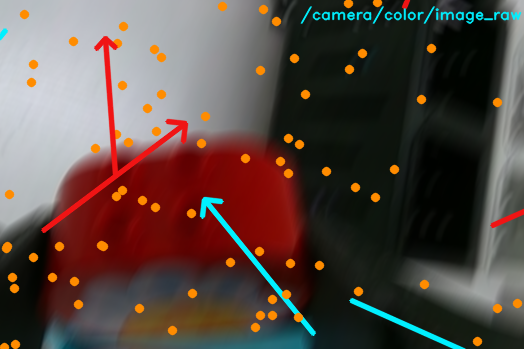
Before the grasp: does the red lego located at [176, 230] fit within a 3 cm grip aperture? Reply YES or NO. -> NO.
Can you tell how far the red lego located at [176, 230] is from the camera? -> 11.3 cm.
